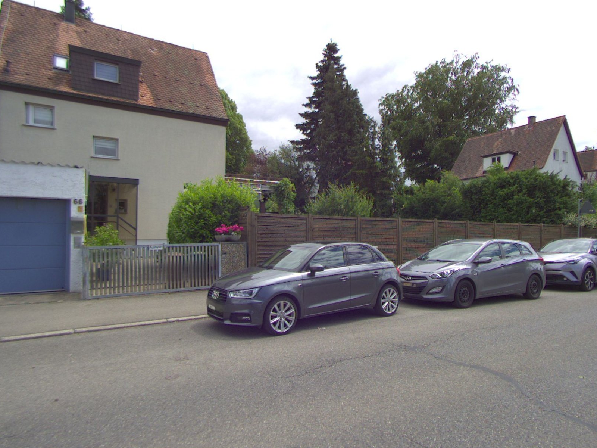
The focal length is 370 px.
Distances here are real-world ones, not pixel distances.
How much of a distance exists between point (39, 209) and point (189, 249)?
362 cm

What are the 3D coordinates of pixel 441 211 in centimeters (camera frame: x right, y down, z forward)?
(993, -87, 2545)

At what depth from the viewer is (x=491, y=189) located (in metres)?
21.9

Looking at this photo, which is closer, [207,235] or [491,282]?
[491,282]

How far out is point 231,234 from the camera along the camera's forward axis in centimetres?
991

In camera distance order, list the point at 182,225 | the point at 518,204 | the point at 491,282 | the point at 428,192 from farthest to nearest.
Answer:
1. the point at 428,192
2. the point at 518,204
3. the point at 182,225
4. the point at 491,282

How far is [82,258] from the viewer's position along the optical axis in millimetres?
8103

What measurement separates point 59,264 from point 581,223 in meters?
24.0

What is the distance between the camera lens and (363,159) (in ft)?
106

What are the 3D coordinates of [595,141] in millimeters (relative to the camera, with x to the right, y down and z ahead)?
(36631, -9762, 45186)

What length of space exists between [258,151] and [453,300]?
1413 inches

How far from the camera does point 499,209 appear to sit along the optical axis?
20805mm

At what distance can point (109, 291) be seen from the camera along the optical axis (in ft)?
28.6

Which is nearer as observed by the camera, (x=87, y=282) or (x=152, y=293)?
(x=87, y=282)

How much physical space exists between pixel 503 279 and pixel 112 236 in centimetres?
1059

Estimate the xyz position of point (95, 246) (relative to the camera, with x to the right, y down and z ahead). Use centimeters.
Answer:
(-543, 57, 985)

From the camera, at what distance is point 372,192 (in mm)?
32046

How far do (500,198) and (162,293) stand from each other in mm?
19431

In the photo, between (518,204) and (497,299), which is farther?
(518,204)

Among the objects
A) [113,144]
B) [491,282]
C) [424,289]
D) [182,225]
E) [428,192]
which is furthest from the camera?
[428,192]

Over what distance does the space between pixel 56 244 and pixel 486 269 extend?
10291 millimetres

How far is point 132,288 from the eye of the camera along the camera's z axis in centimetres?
862

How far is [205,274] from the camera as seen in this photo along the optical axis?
31.4 feet
